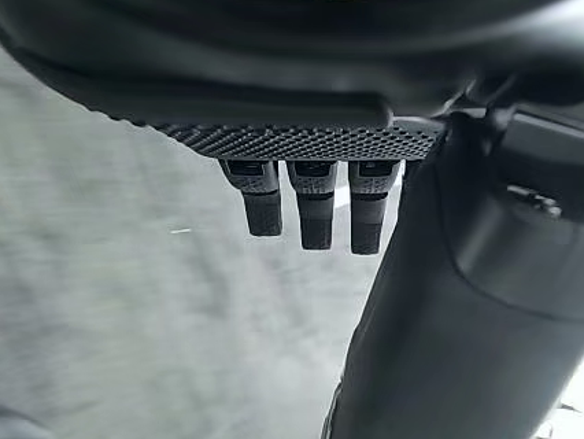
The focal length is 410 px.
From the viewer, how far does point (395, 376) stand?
65 mm

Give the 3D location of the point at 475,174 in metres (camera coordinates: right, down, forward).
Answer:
(0.025, -0.006, 0.054)

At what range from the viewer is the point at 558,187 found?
0.168ft

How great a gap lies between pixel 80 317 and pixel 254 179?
59.4 centimetres

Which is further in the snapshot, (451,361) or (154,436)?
(154,436)

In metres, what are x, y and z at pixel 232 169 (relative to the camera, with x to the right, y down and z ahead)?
(-0.019, -0.017, 0.144)

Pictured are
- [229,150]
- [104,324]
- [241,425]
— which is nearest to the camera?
[229,150]

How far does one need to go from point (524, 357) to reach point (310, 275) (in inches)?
37.31

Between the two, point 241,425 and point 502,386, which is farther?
point 241,425

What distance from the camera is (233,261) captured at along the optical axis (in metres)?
0.830

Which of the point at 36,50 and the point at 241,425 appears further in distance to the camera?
the point at 241,425

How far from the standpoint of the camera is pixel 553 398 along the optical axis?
61mm

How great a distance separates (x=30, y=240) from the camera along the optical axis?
0.596 m

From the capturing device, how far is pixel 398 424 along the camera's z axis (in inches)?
2.69

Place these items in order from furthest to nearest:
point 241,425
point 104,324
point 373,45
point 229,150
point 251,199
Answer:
point 241,425, point 104,324, point 251,199, point 229,150, point 373,45

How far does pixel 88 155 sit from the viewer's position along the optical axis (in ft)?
2.067

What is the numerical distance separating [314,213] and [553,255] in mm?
136

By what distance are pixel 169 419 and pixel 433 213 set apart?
32.88 inches

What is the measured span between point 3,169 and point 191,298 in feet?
1.101

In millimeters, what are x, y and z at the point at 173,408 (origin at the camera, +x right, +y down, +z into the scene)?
(-211, 341, 775)

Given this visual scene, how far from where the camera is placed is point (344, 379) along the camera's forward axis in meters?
0.078

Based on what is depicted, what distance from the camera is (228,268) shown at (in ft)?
2.703

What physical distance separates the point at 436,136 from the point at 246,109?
0.043m
